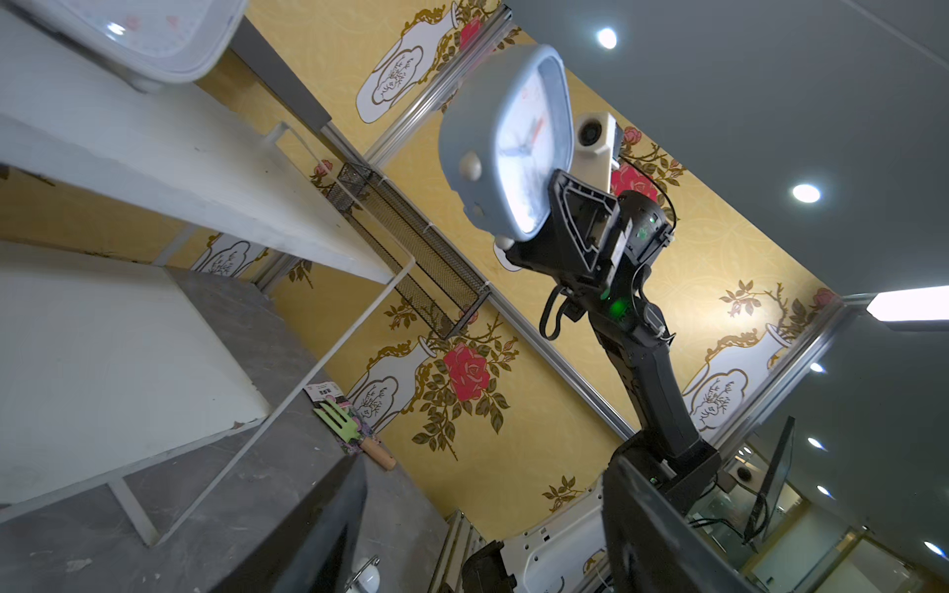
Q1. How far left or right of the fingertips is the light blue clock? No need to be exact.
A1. To be in line with the light blue clock, the fingertips should slide 16 millimeters to the right.

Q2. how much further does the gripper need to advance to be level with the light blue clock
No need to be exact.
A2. Only counting the approach direction, the light blue clock is forward of the fingertip plane by 134 millimeters.

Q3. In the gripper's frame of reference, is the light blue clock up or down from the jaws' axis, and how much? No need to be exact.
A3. Aligning the fingers with the light blue clock, as seen in the wrist camera, takes a vertical move of 75 millimeters up.

